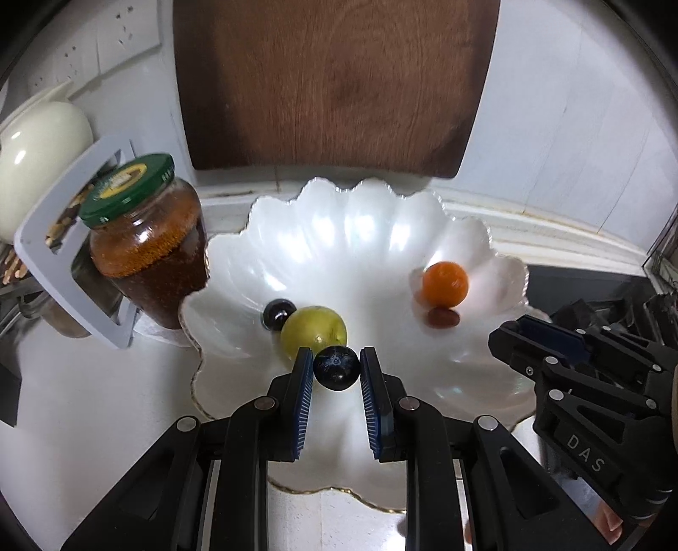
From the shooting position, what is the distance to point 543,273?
0.941ft

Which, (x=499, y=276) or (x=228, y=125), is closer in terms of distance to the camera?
(x=228, y=125)

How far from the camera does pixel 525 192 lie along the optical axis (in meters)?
0.27

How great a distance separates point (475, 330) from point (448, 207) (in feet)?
0.52

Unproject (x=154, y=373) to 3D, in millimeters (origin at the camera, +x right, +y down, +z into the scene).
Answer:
(-169, 80, 191)

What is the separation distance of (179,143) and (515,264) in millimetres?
365

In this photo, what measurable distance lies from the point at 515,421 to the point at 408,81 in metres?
0.27

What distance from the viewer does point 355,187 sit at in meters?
0.26

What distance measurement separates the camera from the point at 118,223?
12.0 centimetres

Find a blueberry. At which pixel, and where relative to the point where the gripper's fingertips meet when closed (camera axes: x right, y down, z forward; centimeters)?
(337,367), offset (0.1, 0.1, -1.6)

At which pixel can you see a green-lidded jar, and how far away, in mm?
[146, 242], 139 mm

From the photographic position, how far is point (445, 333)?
22.2 cm

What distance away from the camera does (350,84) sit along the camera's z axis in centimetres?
16.3

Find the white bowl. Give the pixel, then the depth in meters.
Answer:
[381, 237], 0.275 meters

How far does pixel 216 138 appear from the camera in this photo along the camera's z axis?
7.56 inches

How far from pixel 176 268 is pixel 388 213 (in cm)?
21.2

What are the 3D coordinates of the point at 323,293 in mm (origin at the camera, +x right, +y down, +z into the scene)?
(-11, 5, 245)

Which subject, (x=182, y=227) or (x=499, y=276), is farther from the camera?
(x=499, y=276)

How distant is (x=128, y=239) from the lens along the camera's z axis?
13.0 cm

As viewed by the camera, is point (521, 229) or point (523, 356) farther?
point (521, 229)
